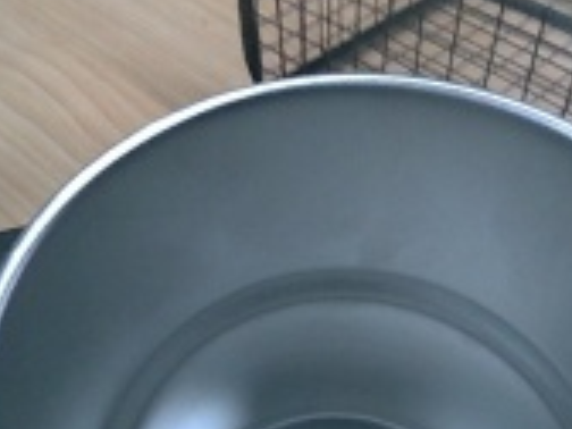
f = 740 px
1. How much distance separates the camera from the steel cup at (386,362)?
~10.1 cm
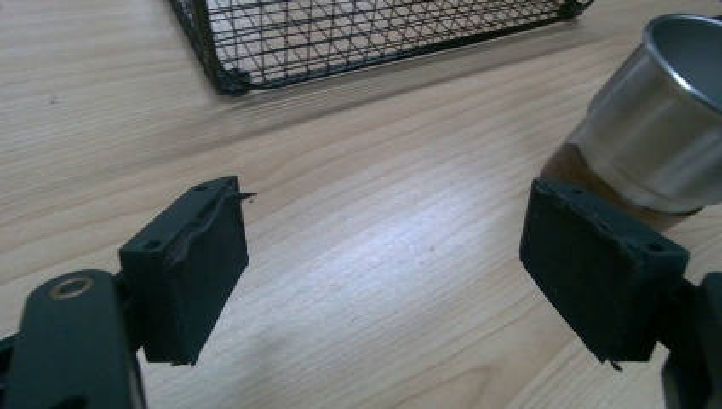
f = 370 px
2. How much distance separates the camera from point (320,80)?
~22.7 cm
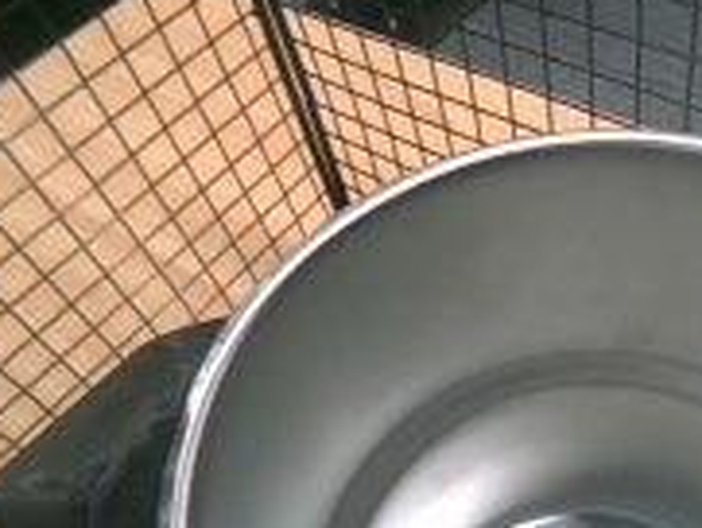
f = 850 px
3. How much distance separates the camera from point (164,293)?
~37.0 cm
